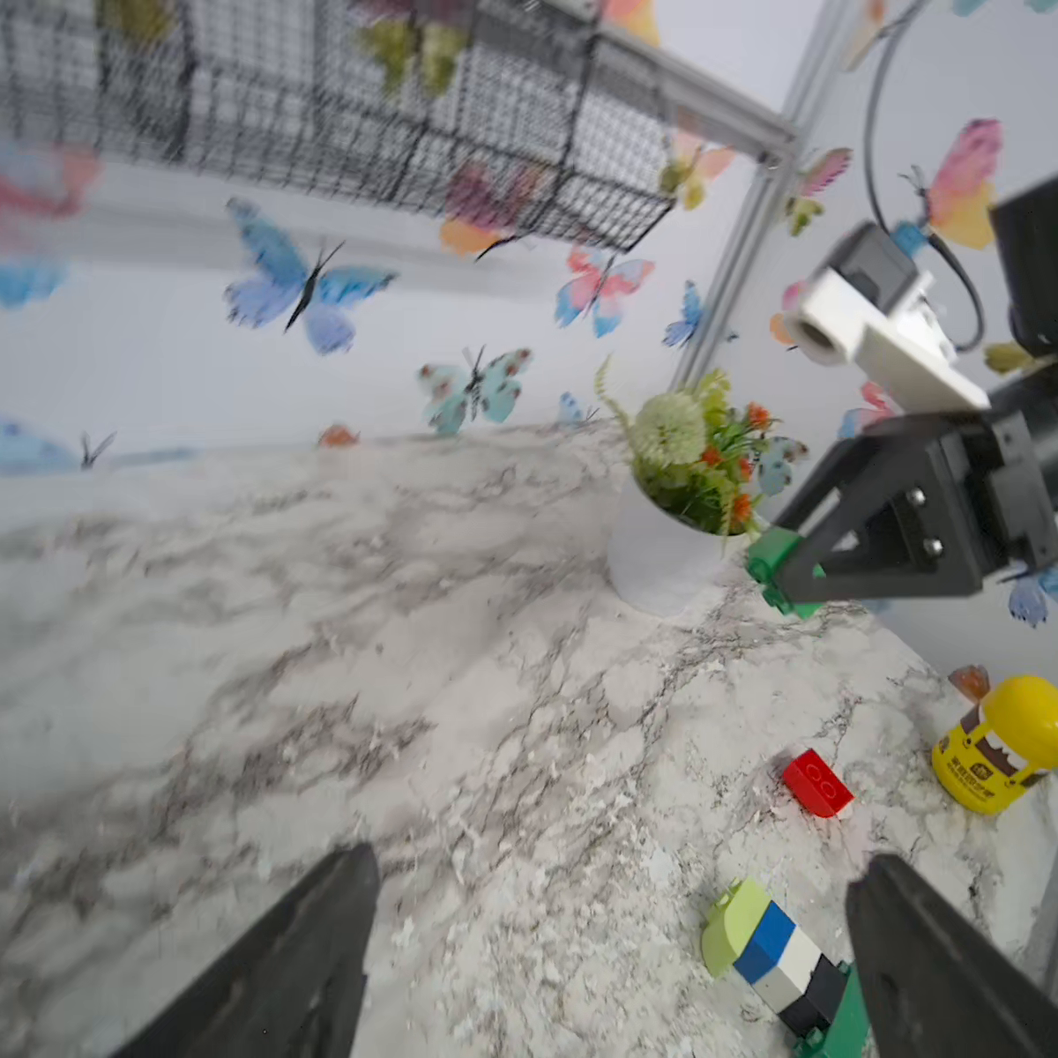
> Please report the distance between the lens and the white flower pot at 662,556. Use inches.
21.2 in
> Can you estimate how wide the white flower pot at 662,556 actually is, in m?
0.098 m
